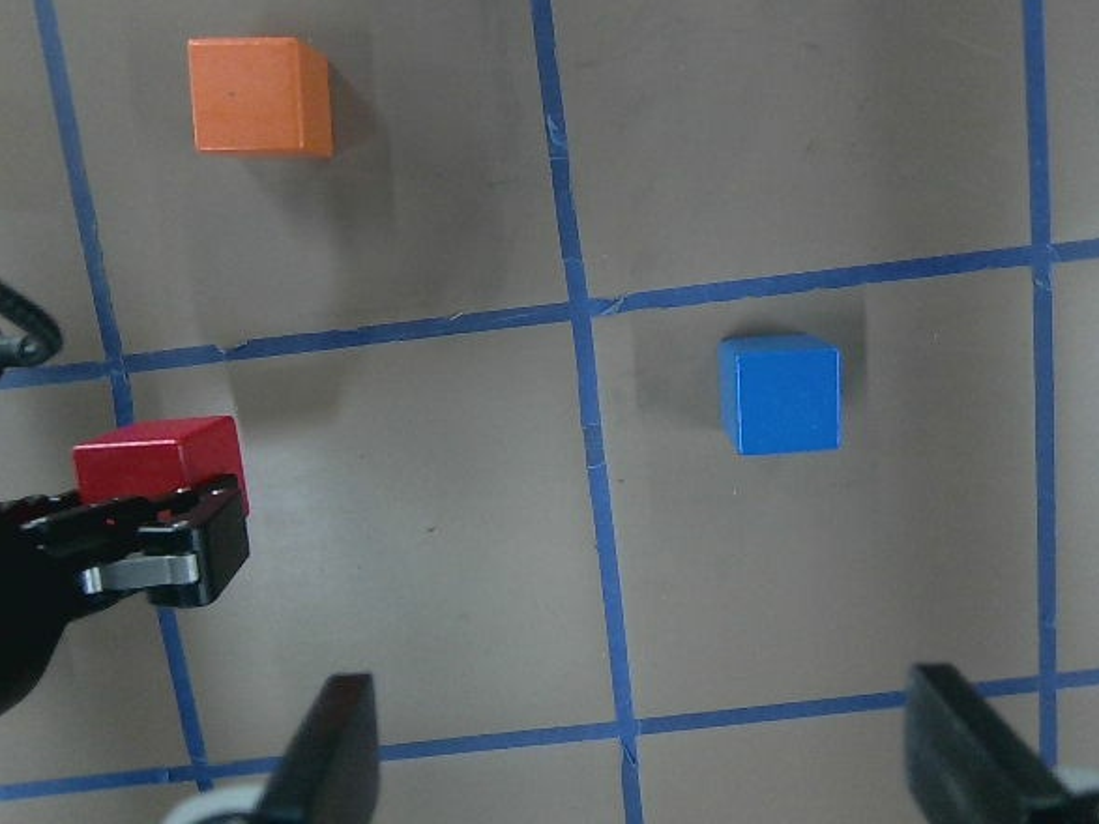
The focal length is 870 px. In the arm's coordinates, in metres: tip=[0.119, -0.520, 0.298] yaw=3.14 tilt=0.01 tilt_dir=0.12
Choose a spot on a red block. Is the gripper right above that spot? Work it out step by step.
Red block: at (148, 457)
Spot straight below the gripper: (600, 419)
Error right in the image ≈ -0.190 m
Error up in the image ≈ 0.006 m, after correcting for the viewing angle (in raw pixels, the point is below the landing spot)
Image right, in the arm's axes = (cos(yaw), sin(yaw)) = (cos(3.14), sin(3.14)) = (-1.000, 0.002)
Image up, in the arm's axes = (-sin(yaw), cos(yaw)) = (-0.002, -1.000)
Move = error right * image right + error up * image up = -0.190 * (-1.000, 0.002) + 0.006 * (-0.002, -1.000) = (0.190, -0.006) m
Target = tip + move = (0.119, -0.520) + (0.190, -0.006) = (0.309, -0.526) m
Length of the move = sqrt(0.190^2 + (-0.006)^2) = 0.190 m
Lined up (within 0.02 m)? 0.190 >= 0.02, so no
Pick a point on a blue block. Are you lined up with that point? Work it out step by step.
Blue block: at (781, 382)
Spot straight below the gripper: (600, 419)
Error right in the image ≈ 0.084 m
Error up in the image ≈ 0.024 m
Image right, in the arm's axes = (cos(yaw), sin(yaw)) = (cos(3.14), sin(3.14)) = (-1.000, 0.002)
Image up, in the arm's axes = (-sin(yaw), cos(yaw)) = (-0.002, -1.000)
Move = error right * image right + error up * image up = 0.084 * (-1.000, 0.002) + 0.024 * (-0.002, -1.000) = (-0.084, -0.024) m
Target = tip + move = (0.119, -0.520) + (-0.084, -0.024) = (0.035, -0.544) m
Length of the move = sqrt((-0.084)^2 + (-0.024)^2) = 0.087 m
Lined up (within 0.02 m)? 0.087 >= 0.02, so no
